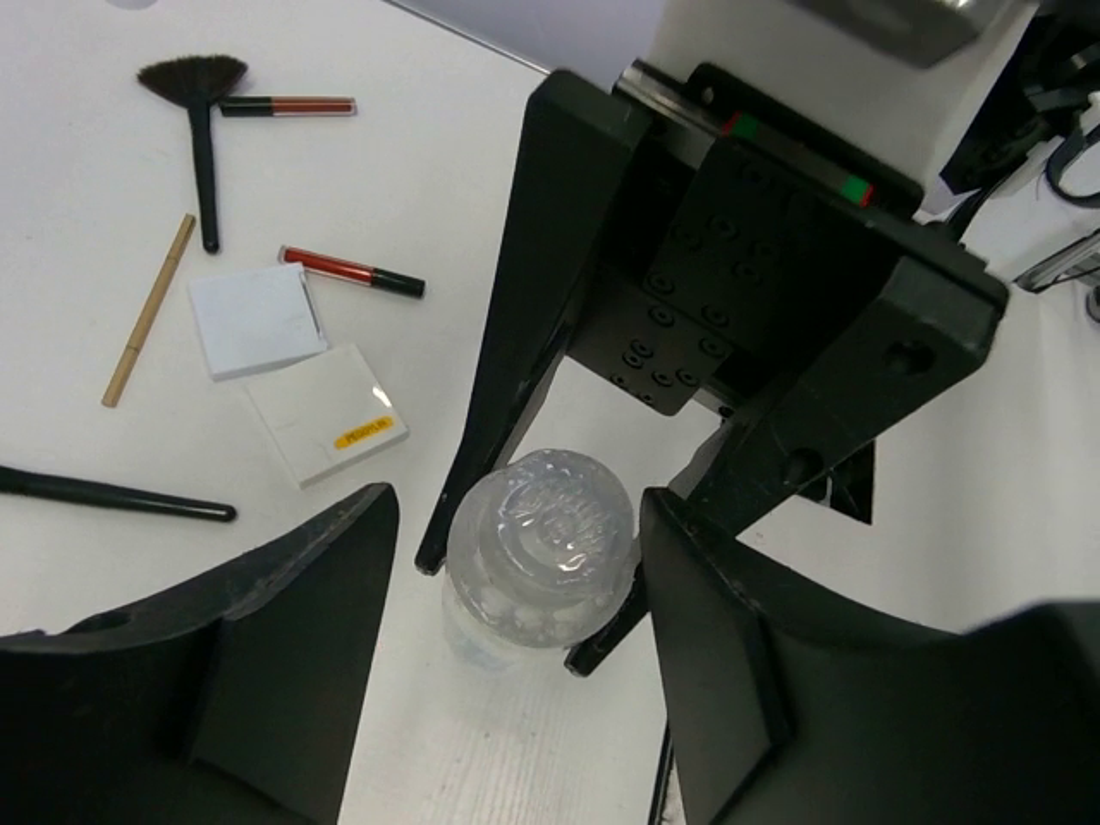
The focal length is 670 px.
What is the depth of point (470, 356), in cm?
48.6
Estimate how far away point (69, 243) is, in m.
0.44
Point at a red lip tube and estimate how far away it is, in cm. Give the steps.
Location: (372, 275)
Edge pixels: (279, 253), (424, 289)
Apparent size = √((424 − 279)² + (289 − 253)²) = 149 px
Actual size ≈ 10.4 cm
Depth = focal length × actual size ÷ apparent size = 670 × 10.4 ÷ 149 = 46.8 cm
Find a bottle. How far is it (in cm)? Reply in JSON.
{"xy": [540, 542], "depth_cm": 11.8}
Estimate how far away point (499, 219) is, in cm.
54.8
